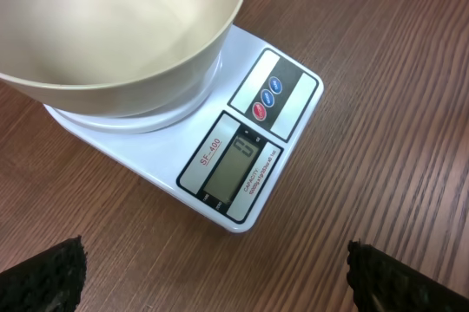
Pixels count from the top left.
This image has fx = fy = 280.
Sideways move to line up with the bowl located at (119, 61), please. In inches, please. 2.9in left.
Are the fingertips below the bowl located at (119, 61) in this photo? Yes.
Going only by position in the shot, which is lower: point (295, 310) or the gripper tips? Point (295, 310).
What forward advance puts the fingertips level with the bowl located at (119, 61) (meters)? 0.143m.
